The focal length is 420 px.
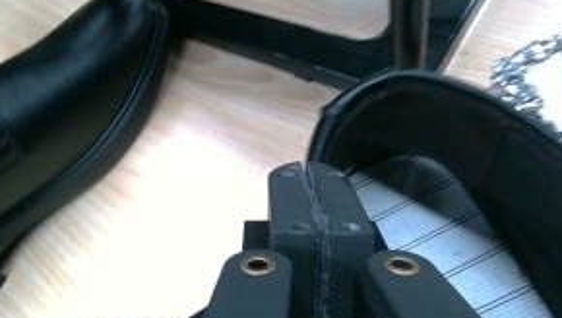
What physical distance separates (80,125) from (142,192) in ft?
0.170

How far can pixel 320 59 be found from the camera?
0.249 meters

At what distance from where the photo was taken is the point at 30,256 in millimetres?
245

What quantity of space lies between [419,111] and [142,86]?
0.579ft

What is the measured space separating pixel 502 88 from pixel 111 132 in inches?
8.35

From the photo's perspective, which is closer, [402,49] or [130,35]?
[402,49]

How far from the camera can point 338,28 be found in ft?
0.895

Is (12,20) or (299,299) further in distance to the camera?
(12,20)

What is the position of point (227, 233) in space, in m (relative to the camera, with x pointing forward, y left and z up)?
(0.220, 0.028, -0.039)

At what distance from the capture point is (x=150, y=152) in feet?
0.859

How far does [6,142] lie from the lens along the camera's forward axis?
21.0 cm

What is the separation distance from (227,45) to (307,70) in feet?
0.205

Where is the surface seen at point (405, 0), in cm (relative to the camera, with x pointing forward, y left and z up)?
(17.7, -5.1, 6.5)

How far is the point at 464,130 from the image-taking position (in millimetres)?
158

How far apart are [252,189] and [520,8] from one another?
0.183m

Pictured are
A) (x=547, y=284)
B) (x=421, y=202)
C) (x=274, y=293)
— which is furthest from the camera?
(x=421, y=202)

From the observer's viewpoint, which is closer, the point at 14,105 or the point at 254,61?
the point at 14,105

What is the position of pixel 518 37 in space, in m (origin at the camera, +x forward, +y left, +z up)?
(0.235, -0.130, 0.066)

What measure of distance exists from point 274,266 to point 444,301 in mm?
27

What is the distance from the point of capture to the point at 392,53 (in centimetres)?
20.6

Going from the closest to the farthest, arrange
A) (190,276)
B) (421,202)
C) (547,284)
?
(547,284) → (421,202) → (190,276)

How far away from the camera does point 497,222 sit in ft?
0.548

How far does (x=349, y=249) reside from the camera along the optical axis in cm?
8.0
